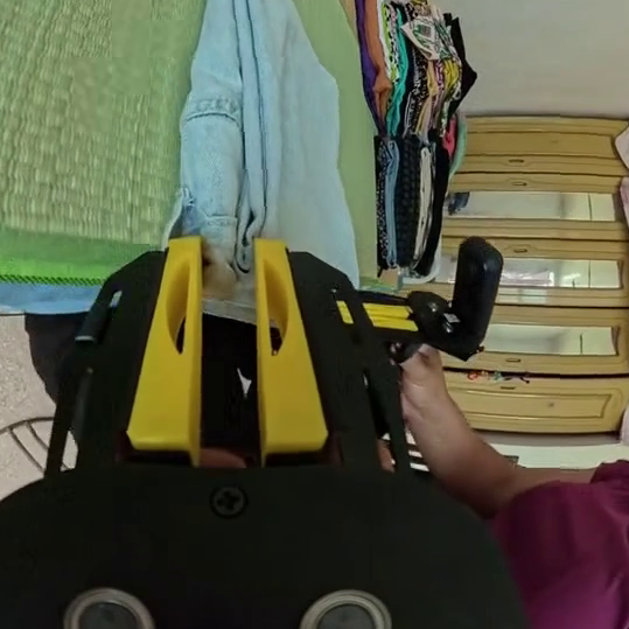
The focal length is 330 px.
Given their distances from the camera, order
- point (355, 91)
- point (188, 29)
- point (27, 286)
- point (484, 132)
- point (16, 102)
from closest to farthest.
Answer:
point (16, 102) < point (27, 286) < point (188, 29) < point (355, 91) < point (484, 132)

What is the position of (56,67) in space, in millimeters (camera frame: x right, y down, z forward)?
(-149, -147, 115)

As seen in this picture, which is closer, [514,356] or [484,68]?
[484,68]

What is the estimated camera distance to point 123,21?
149 mm

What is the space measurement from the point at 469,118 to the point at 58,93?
2.595 metres

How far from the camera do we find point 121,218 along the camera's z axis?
0.194 m

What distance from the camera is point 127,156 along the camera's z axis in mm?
190

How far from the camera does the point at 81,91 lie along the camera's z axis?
13.8cm

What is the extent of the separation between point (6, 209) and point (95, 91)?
0.104 m

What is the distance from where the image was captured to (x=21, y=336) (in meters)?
0.649

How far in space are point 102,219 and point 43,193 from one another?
4.7cm

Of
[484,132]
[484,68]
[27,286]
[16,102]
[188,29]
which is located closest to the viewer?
[16,102]

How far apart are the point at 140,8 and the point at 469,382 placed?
2558 mm

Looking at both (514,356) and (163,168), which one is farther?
(514,356)

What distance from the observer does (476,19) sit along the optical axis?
3.549ft

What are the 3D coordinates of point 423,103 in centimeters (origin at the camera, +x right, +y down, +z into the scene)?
(46.6, -77.5, 108.3)

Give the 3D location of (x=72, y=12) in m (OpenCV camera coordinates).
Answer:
(-0.147, -0.195, 0.110)

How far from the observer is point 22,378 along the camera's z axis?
664 millimetres

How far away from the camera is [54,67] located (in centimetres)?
11.4

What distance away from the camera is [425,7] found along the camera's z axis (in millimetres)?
909

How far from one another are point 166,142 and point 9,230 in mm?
153

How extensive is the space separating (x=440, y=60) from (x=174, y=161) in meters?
1.208

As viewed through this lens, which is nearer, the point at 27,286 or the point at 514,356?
the point at 27,286
